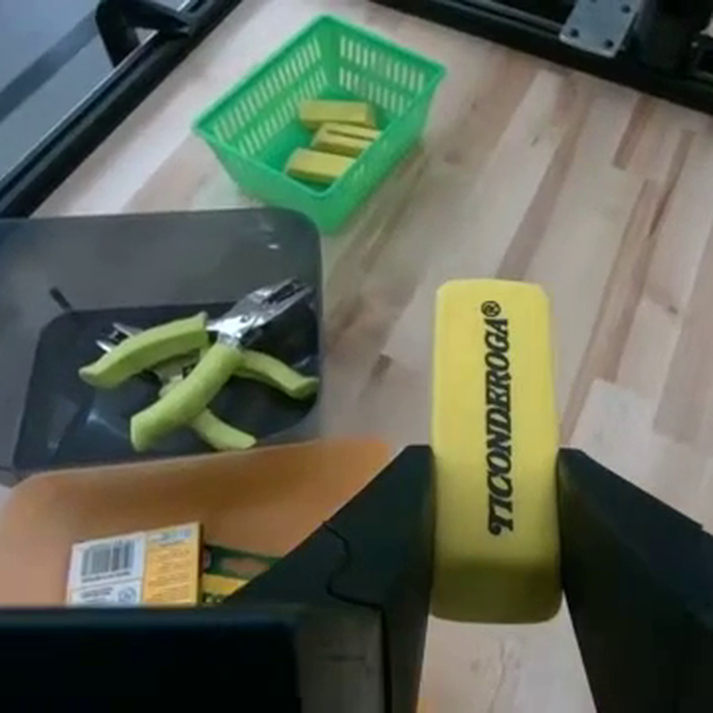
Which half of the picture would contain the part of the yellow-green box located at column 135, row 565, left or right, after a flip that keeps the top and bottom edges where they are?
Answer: Right
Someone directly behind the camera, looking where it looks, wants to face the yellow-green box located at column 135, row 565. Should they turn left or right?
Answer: Left
